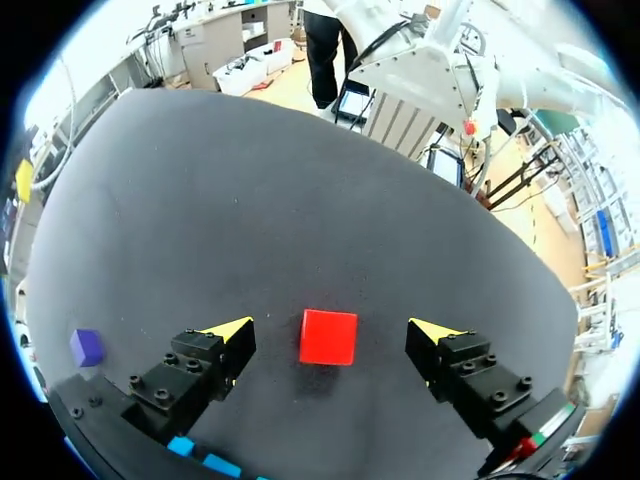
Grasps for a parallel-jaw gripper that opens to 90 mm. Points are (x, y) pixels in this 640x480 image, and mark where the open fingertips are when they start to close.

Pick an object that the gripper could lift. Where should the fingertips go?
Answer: [[283, 331], [363, 335]]

